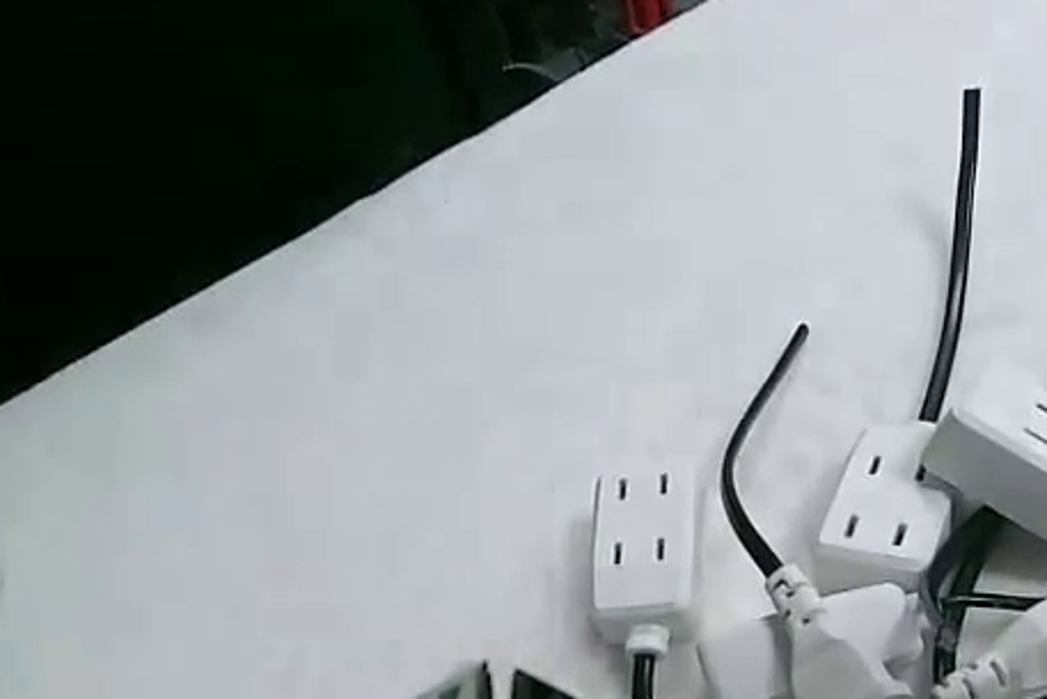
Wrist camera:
Operator: If this photo were flipped left-to-right, would the loose plug appear to the left or right of the two-slot socket?
Robot: Left.
Operator: To slide the loose plug away from the centre of the photo, which side of it should you push on, left or right?
Robot: Left.
